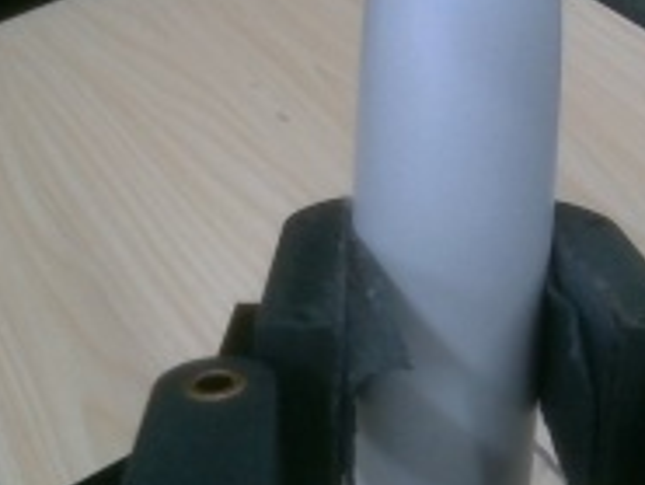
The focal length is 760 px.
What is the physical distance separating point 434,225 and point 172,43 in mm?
379

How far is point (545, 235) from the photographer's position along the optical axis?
8.9 centimetres

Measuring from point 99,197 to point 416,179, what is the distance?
0.30 meters

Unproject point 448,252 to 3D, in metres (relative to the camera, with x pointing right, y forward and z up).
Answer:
(0.014, 0.085, -0.001)

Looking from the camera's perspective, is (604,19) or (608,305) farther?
(604,19)

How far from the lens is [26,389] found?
1.013 feet

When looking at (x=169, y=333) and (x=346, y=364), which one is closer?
(x=346, y=364)

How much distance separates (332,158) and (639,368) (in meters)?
0.30

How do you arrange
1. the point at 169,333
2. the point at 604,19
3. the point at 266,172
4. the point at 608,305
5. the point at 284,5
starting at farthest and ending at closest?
the point at 284,5 > the point at 604,19 > the point at 266,172 > the point at 169,333 > the point at 608,305

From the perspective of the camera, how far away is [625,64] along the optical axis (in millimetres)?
394

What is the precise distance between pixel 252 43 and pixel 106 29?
90 millimetres

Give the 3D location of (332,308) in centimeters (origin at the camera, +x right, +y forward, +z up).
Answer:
(0.1, 7.6, -0.6)

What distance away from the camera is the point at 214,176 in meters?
0.37

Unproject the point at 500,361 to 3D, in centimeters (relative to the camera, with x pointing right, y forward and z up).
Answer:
(2.1, 8.8, -1.4)

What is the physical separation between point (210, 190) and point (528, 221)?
289 millimetres

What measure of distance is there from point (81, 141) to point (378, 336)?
337 millimetres

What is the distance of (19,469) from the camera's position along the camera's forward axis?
0.29 meters

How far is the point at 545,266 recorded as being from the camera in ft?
0.29

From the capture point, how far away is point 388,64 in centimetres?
8.7

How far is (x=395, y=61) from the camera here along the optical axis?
8.6 cm

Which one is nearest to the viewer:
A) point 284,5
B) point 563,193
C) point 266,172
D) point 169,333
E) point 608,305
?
point 608,305

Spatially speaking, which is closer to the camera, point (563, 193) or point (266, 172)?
point (563, 193)

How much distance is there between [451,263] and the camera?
0.09 meters
